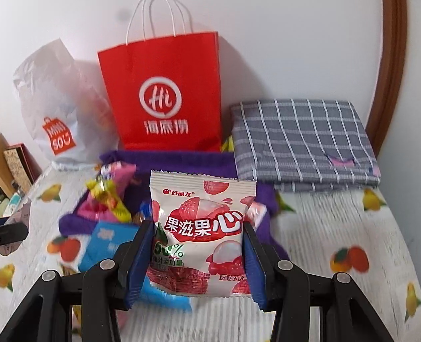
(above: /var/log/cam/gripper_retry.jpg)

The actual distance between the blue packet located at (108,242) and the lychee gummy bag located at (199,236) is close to 7.6 in.
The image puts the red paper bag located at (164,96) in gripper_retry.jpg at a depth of 14.3 in.
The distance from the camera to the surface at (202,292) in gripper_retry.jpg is 3.7 in.
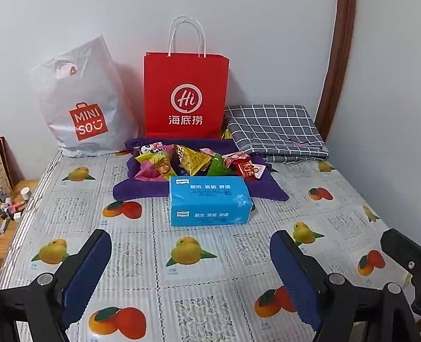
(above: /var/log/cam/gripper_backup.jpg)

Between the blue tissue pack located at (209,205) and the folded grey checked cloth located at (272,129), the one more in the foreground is the blue tissue pack.
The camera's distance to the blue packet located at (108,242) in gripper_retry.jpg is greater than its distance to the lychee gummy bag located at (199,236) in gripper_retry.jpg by 5.2 in.
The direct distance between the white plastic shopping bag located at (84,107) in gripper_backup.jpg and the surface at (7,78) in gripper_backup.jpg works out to 14.7 in.
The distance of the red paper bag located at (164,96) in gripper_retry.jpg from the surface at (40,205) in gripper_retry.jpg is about 15.0 in.
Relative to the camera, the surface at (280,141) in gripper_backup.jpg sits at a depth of 26.7 in.
